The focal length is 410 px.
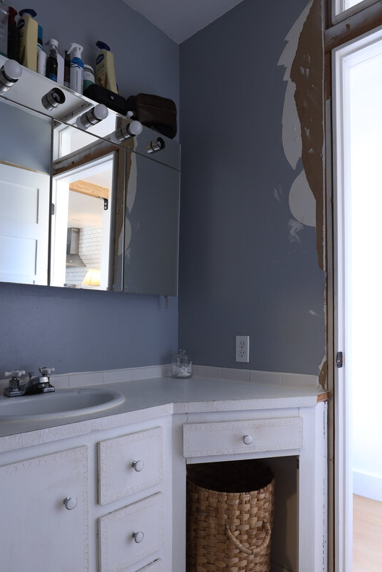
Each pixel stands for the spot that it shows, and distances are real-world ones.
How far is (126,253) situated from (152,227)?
0.20 meters

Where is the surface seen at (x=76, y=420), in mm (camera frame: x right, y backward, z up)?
(-297, -1066, -354)

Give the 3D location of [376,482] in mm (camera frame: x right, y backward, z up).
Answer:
(1128, -2379, -1199)

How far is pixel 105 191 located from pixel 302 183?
2.60 feet

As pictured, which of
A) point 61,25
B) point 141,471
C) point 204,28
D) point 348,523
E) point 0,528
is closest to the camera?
point 0,528

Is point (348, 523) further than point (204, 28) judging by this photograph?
No

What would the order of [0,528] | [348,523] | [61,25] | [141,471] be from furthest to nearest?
[61,25], [348,523], [141,471], [0,528]

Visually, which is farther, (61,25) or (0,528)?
(61,25)

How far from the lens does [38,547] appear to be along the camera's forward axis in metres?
0.95

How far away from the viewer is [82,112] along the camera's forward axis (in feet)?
5.31

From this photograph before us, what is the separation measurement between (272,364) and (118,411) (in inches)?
31.0

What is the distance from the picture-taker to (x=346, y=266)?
61.5 inches

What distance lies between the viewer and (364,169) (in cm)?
263

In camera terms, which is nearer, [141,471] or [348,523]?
[141,471]

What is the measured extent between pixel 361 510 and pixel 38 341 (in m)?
2.02

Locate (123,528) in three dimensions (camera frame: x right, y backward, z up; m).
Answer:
(-0.19, -1.14, -0.70)

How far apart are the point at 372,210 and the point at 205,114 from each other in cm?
122

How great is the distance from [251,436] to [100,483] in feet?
1.72

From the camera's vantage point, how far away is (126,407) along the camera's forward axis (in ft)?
4.02

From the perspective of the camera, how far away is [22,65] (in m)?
1.45

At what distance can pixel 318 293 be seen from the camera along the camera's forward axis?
1.60 meters

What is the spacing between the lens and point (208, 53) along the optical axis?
84.6 inches

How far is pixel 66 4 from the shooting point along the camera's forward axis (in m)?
1.78
